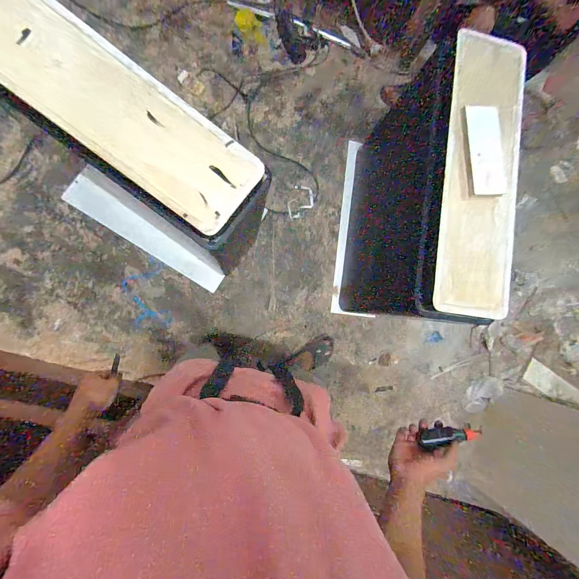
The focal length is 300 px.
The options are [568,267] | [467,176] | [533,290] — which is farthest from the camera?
[568,267]

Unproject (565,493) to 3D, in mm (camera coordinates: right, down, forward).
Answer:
(913, 676, 1006)

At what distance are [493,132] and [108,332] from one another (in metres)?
1.49

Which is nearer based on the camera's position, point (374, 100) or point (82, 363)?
point (82, 363)

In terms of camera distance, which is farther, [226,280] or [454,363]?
[454,363]

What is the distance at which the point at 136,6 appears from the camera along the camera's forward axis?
1.34 metres

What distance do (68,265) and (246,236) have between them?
74.9 centimetres

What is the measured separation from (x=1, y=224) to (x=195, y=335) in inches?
35.00

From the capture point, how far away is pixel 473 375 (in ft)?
4.98

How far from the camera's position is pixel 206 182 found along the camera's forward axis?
26.72 inches

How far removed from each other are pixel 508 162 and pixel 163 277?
49.46 inches

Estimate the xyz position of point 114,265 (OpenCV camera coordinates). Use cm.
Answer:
(-73.6, -10.0, 127.7)

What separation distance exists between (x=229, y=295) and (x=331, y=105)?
1.03 metres

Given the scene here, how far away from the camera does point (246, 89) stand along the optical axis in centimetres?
138.7

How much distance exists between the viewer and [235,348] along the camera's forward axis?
134.6 centimetres

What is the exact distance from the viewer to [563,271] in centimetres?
168.6

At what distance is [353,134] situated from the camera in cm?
145.6

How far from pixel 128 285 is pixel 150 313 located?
0.490ft

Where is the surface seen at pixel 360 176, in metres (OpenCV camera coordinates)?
(0.332, -0.533, 1.429)

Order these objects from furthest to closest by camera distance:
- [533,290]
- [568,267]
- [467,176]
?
[568,267] > [533,290] > [467,176]

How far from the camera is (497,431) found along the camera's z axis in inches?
56.32

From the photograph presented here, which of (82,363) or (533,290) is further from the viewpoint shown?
(533,290)

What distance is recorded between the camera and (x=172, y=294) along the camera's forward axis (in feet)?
4.30
